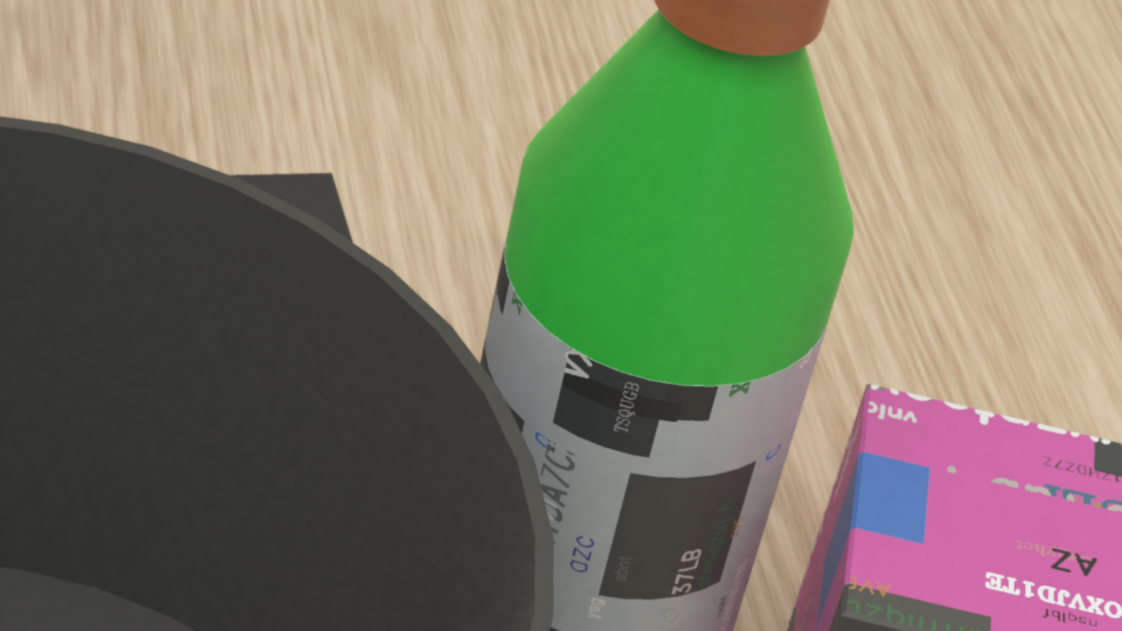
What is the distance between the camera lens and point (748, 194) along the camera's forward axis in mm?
485

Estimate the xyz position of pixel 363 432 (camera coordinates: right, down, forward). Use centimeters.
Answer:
(-3.6, 2.1, 51.9)

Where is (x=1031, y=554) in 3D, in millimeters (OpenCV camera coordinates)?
(89, 45, 536)

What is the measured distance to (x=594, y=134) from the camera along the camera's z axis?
492 mm

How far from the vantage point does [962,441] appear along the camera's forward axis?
55.7 cm

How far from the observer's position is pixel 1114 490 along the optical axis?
554 mm

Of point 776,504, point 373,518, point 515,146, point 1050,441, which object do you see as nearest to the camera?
point 373,518

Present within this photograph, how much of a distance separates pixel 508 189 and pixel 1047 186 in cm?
14.9

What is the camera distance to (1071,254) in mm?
735

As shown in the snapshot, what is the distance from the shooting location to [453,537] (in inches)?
19.72

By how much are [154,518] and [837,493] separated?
137 mm

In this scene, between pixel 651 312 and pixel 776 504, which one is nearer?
pixel 651 312

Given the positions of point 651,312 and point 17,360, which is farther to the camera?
point 17,360

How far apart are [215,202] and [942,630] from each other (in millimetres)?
153

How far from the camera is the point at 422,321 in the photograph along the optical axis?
1.619 ft

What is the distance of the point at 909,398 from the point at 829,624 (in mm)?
57

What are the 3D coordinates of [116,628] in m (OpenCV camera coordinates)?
(-0.090, 0.063, 0.575)

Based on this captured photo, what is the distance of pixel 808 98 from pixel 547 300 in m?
0.06

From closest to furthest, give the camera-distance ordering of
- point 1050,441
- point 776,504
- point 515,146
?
point 1050,441
point 776,504
point 515,146

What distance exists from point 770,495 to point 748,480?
16 millimetres

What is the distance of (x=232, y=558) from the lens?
1.841 ft

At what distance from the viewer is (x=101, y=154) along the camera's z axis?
515mm
